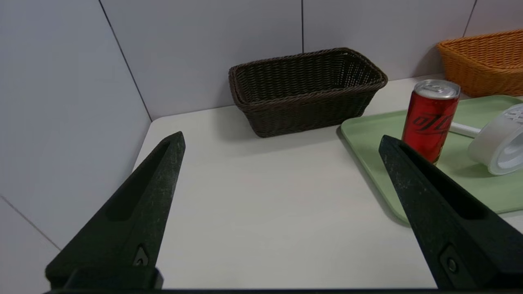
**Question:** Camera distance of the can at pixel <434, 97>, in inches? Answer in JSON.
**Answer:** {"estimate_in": 12.8}

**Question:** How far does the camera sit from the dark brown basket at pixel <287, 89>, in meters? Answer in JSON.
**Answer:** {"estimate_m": 0.648}

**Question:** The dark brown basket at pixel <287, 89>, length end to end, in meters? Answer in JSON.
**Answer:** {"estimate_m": 0.285}

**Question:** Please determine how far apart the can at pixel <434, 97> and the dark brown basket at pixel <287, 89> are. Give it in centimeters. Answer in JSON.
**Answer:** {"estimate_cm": 36.5}

